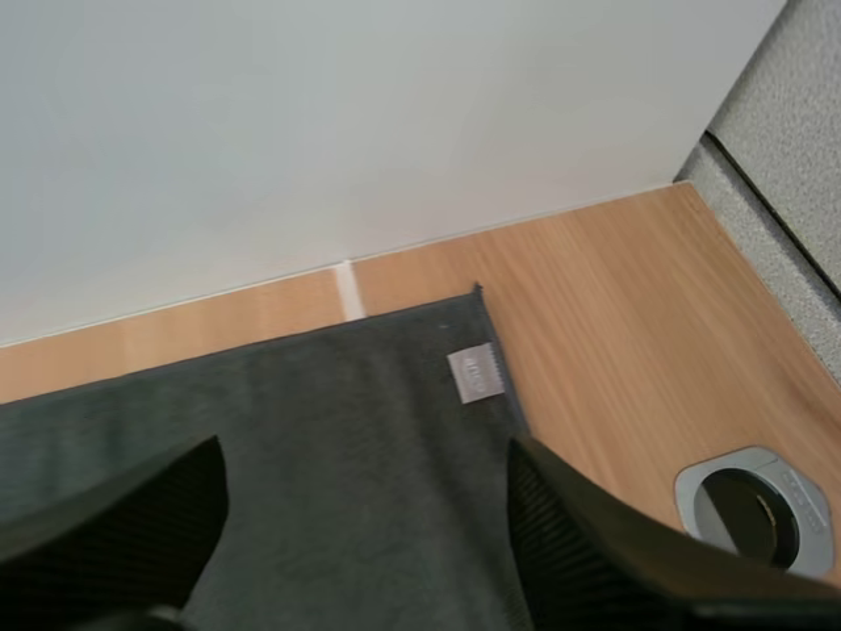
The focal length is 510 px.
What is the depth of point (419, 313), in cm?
30.5
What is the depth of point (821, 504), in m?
0.265
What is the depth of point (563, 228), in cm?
33.6
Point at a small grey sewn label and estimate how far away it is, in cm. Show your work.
Pixel: (475, 367)
Opposite edges: (469, 349), (483, 397)
Apparent size = √((483 - 469)² + (397 - 349)²) = 50 px
True size ≈ 2.9 cm
Distance = focal length × true size / apparent size = 510 × 2.9 / 50 = 29.6 cm
